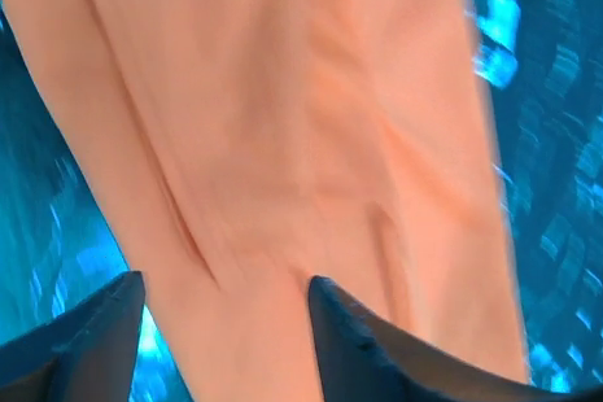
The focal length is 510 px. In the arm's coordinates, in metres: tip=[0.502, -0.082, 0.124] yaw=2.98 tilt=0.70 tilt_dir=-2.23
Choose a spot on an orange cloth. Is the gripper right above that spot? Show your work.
Orange cloth: at (252, 70)
Where the gripper would land: (145, 205)
Error right in the picture ≈ 0.055 m
Error up in the picture ≈ 0.065 m
Picture right, in the arm's axes = (cos(yaw), sin(yaw)) = (cos(2.98), sin(2.98)) = (-0.987, 0.161)
Picture up, in the arm's axes = (-sin(yaw), cos(yaw)) = (-0.161, -0.987)
Move = error right × picture right + error up × picture up = 0.055 × (-0.987, 0.161) + 0.065 × (-0.161, -0.987) = (-0.065, -0.055) m
New position = tip + move = (0.502, -0.082) + (-0.065, -0.055) = (0.437, -0.137) m
Distance to move = √((-0.065)² + (-0.055)²) = 0.085 m
Lined up (within 0.02 m)? 0.085 ≥ 0.02, so no
